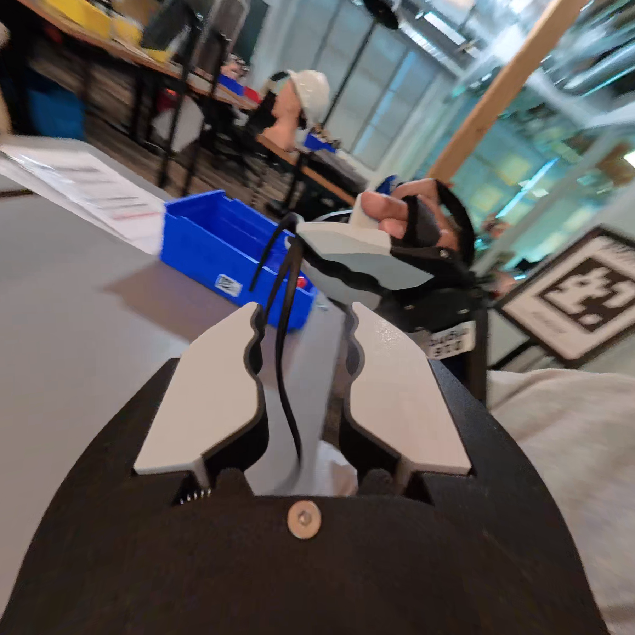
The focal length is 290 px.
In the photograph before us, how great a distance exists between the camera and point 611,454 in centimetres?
27.2

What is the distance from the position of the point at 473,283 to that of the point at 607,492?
0.24 metres

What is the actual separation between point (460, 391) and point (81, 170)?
0.79 m

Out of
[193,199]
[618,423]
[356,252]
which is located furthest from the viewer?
[193,199]

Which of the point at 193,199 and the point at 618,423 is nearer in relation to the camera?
the point at 618,423

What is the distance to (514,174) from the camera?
5080 mm

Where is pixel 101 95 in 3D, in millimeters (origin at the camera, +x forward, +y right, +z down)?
(3204, -2433, -2495)

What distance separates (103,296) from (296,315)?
0.931 feet

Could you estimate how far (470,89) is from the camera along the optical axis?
467.6 cm

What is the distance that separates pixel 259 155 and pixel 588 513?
4124mm

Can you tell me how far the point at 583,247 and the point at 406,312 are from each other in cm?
82.0

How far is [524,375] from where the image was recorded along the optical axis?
0.36 meters

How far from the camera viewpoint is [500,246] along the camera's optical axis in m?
3.58

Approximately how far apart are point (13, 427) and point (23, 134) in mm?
2752

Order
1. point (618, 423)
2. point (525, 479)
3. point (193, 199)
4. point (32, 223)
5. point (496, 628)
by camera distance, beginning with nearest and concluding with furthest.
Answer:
point (496, 628), point (525, 479), point (618, 423), point (32, 223), point (193, 199)

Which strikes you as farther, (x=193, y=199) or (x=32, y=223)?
(x=193, y=199)

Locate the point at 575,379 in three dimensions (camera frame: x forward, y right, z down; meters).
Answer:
(0.334, 0.294, 0.071)

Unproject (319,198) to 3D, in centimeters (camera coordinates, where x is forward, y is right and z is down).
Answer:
(246.8, 0.8, -100.9)

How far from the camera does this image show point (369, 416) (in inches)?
2.86

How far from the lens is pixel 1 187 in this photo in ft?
1.40

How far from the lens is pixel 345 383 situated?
0.75 meters

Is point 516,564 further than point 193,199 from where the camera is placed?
No

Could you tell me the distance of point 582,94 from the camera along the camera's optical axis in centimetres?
297.7
